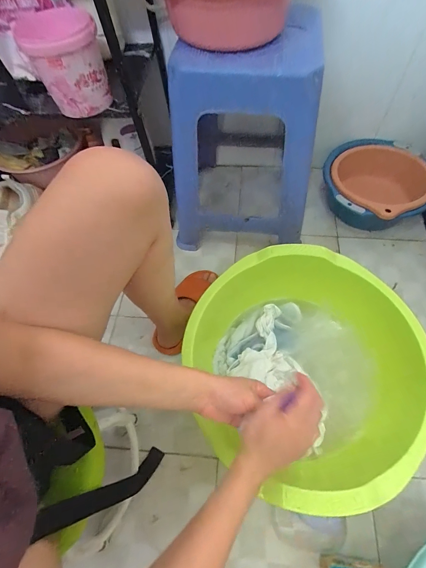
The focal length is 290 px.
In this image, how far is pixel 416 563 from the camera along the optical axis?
39.6 cm

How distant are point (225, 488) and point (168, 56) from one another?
712 mm

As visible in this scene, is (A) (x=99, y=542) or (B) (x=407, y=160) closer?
(A) (x=99, y=542)

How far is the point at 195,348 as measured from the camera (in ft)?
2.262

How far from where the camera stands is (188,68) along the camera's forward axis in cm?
53.1

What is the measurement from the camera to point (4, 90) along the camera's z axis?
660mm

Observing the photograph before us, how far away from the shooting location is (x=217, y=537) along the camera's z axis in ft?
0.978

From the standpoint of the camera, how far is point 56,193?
0.327m

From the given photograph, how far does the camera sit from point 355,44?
0.711 meters

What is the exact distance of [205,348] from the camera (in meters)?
0.687

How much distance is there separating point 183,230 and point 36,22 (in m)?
0.512

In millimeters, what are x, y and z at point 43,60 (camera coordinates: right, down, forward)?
(-289, -385, 513)

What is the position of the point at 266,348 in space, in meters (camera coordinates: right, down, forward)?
(0.123, 0.146, 0.646)

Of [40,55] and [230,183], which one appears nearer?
[40,55]

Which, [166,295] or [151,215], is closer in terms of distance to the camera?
[151,215]

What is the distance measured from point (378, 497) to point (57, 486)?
0.452m

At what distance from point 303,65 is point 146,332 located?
2.061ft

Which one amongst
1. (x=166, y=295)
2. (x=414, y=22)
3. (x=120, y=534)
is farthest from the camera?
(x=414, y=22)

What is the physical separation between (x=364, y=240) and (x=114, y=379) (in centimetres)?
78.3

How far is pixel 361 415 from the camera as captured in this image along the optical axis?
55.9 cm

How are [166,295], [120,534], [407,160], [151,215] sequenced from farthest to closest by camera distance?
1. [407,160]
2. [120,534]
3. [166,295]
4. [151,215]

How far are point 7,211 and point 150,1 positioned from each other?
24.43 inches

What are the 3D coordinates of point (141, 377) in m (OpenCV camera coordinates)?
(-0.086, 0.113, 0.352)
